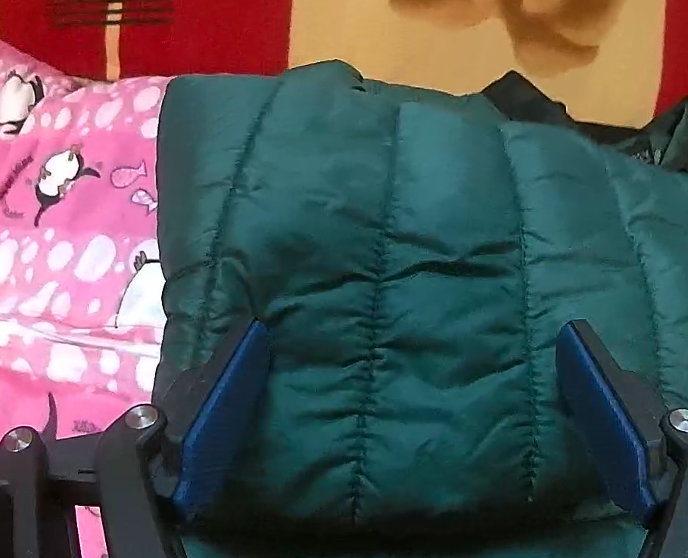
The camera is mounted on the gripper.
Need depth of the surface at (558, 263) from the camera. (Unit: cm) Return JSON.
Answer: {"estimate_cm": 13.9}
What's the depth of the surface at (238, 544) in this frame? (Unit: cm) Return JSON.
Answer: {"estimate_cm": 11.2}
From the camera's viewpoint, is the surface at (37, 388) closer in than the surface at (491, 60)? Return JSON.
Answer: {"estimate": true}
how about the surface at (253, 46), is it farther than 20 cm from the camera
Return JSON.
Answer: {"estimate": true}
What depth does the camera see the surface at (132, 10) at? (Unit: cm) Return JSON.
Answer: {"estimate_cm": 26.6}
